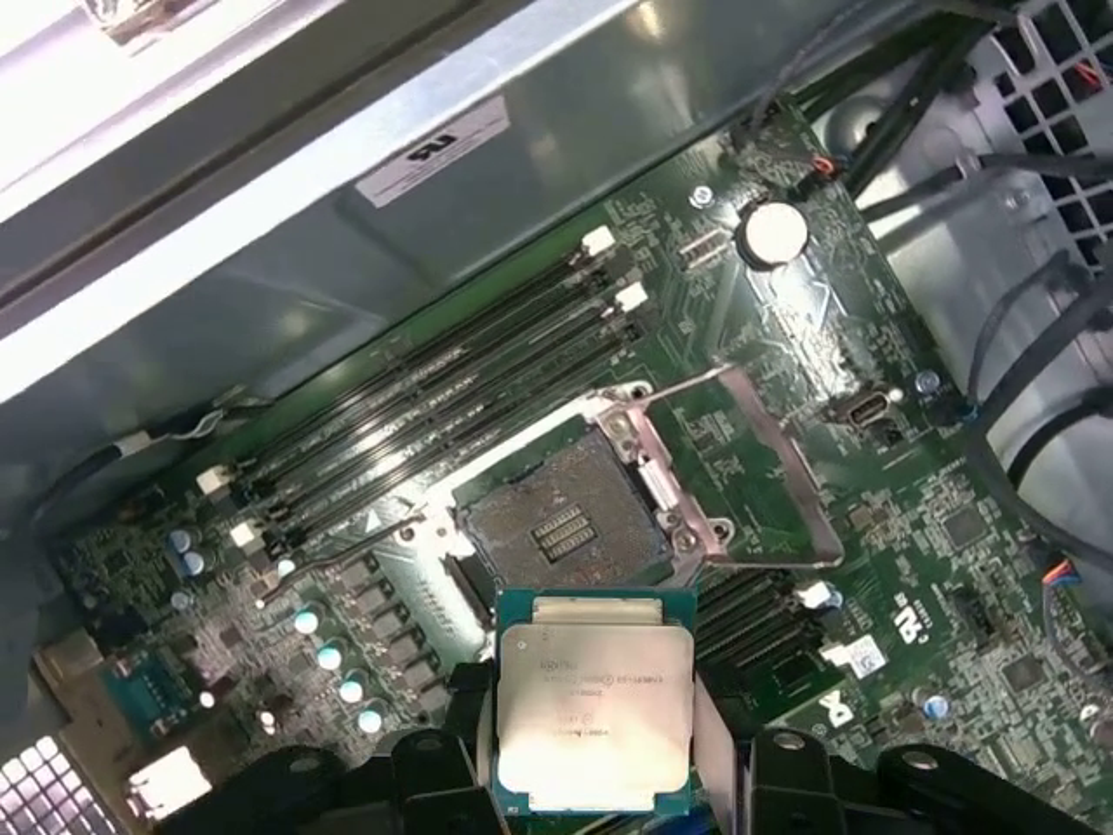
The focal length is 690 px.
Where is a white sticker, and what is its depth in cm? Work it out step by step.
Location: (489, 120)
Endpoints: (366, 196), (505, 108)
Size in the image = √((505 - 366)² + (196 - 108)²) = 165 px
Actual size ≈ 3.0 cm
Depth = focal length · actual size / size in the image = 690 · 3.0 / 165 = 12.5 cm
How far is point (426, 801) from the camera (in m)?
0.090
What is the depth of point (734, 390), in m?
0.238
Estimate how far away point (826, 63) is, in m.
0.233
